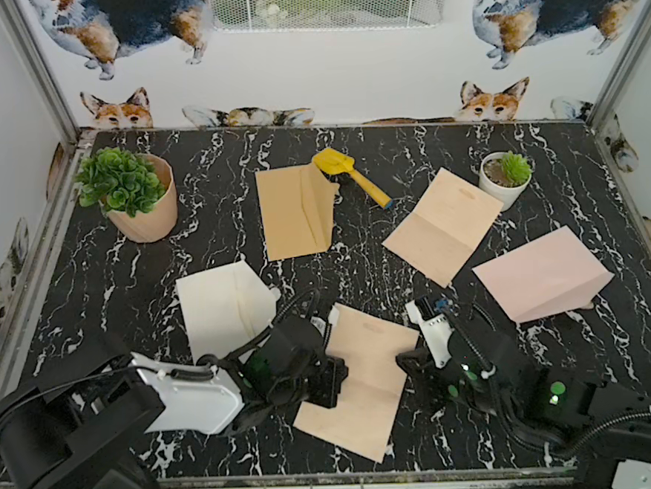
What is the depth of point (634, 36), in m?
1.098
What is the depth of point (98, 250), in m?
1.045
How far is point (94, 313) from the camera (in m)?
0.960
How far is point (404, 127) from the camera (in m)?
1.254
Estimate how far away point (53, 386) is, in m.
0.472
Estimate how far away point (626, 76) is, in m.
1.152
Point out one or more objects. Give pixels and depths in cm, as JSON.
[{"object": "pink envelope", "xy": [556, 273], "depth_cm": 101.2}, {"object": "brown kraft envelope", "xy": [298, 203], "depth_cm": 110.5}, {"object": "small plant in white pot", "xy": [507, 174], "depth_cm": 102.7}, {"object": "green plant in terracotta pot", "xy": [139, 192], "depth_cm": 92.9}, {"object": "yellow toy shovel", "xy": [335, 163], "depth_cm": 115.1}]
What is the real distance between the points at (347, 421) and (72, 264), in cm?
56.9
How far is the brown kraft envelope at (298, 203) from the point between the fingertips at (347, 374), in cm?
35.3
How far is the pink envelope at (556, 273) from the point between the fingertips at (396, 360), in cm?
38.6
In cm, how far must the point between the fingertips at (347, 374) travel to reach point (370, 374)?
3.8
